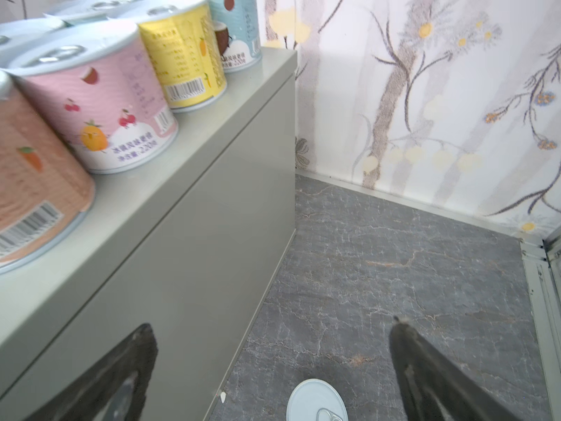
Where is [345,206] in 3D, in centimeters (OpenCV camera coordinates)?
(15.6, -1.1, 58.3)

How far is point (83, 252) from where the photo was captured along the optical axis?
116 millimetres

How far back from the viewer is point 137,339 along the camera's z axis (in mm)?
83

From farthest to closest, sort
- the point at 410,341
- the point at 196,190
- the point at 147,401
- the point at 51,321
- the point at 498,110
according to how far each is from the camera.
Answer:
the point at 498,110, the point at 147,401, the point at 196,190, the point at 51,321, the point at 410,341

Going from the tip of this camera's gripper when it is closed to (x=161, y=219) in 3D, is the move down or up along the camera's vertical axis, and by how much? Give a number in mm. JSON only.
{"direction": "up", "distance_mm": 42}

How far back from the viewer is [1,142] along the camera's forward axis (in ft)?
0.30

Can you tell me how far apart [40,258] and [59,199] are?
2.9 cm

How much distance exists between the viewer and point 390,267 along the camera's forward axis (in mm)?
484

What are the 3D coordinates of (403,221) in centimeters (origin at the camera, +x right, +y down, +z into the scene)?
(27.5, 2.3, 54.9)

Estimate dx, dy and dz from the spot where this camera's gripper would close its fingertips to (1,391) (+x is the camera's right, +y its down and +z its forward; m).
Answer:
(-0.112, 0.023, 0.001)

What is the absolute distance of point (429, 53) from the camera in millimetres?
413

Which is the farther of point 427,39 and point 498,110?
point 498,110

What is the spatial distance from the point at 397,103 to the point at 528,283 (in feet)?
1.34

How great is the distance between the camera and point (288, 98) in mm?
287

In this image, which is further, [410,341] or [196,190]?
[196,190]

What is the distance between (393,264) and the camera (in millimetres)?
488

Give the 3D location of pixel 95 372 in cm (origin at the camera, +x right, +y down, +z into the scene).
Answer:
(-5.2, 4.3, 6.6)

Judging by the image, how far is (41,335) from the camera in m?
0.10

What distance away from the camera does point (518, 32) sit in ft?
1.16

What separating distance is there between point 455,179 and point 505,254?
164 mm

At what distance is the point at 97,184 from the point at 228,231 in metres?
0.12

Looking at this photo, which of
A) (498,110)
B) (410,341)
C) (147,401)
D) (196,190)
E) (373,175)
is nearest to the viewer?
(410,341)

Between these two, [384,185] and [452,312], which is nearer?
[452,312]

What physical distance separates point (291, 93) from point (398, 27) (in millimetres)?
272

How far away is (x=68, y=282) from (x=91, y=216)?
0.118 ft

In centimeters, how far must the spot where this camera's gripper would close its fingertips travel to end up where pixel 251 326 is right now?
35.9

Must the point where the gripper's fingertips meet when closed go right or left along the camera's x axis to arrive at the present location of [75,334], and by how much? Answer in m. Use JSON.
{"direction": "left", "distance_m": 0.101}
